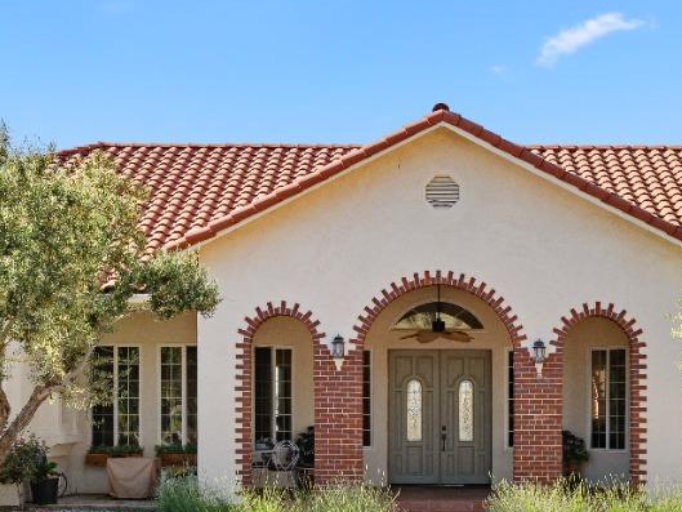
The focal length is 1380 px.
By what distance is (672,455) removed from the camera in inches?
715

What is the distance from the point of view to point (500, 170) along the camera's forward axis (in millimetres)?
18370

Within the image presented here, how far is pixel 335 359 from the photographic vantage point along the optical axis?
60.1 ft

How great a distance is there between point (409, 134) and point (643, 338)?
163 inches

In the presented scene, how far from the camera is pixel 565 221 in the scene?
60.0ft

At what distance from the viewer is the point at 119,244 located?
16085mm

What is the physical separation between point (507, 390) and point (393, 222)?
14.2ft

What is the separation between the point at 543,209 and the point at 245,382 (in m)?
4.59

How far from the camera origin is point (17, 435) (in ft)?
54.4

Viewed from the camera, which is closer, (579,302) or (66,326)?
(66,326)

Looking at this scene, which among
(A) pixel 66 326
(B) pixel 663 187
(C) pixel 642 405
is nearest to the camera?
(A) pixel 66 326

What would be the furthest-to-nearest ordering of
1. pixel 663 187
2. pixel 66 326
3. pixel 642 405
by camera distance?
1. pixel 663 187
2. pixel 642 405
3. pixel 66 326

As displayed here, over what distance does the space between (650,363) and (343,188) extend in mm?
4711

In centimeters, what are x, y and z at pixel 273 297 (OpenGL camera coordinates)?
(-88, -55, -1856)

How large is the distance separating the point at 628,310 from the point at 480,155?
2.87 meters

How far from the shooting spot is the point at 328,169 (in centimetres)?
1809

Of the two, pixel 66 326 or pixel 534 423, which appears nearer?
pixel 66 326

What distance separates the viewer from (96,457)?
20590 millimetres

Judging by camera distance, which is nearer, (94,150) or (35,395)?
(35,395)

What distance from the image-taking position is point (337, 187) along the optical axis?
18.5 metres

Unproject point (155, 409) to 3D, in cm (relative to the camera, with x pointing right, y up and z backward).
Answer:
(-274, -227, -2089)

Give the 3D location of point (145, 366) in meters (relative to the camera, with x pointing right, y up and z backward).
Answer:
(-2.90, -1.64, -20.92)

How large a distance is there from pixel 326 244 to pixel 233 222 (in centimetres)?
128
